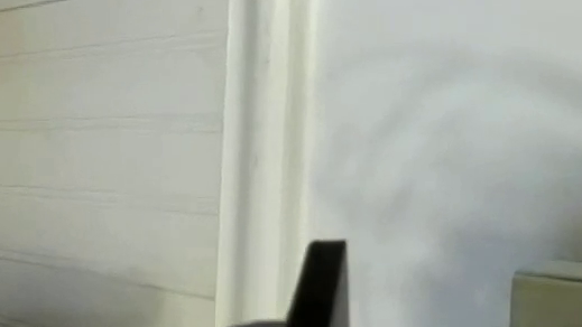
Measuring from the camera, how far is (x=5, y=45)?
0.56 meters

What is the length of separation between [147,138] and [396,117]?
0.16m

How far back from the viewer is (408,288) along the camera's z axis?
34.2 cm

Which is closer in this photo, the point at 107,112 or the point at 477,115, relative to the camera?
the point at 477,115

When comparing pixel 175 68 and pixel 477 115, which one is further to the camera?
pixel 175 68

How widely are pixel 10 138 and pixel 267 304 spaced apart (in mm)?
241

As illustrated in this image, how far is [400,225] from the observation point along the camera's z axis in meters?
0.34

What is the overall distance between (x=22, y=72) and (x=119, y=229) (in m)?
0.14

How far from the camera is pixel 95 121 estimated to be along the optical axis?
0.49 m

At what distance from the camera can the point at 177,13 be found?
441 millimetres

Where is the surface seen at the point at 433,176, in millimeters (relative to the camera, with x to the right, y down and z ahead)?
(59, 5, 334)

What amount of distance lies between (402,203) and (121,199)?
0.19 meters

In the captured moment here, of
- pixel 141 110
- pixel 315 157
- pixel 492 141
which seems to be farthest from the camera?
pixel 141 110

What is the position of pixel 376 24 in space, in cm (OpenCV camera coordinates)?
(3.8, -6.1, 35.8)

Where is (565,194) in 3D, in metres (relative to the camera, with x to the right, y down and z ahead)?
(0.101, 0.011, 0.292)

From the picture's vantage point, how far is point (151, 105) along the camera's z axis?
455 millimetres

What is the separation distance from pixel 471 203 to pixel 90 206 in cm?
25.0

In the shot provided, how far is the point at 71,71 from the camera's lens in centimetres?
50.6

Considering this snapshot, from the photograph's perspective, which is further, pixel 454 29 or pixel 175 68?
pixel 175 68

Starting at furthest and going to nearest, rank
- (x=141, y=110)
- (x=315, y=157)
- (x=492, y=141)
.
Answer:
1. (x=141, y=110)
2. (x=315, y=157)
3. (x=492, y=141)

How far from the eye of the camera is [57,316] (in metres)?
0.51

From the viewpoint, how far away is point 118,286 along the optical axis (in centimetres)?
47.2
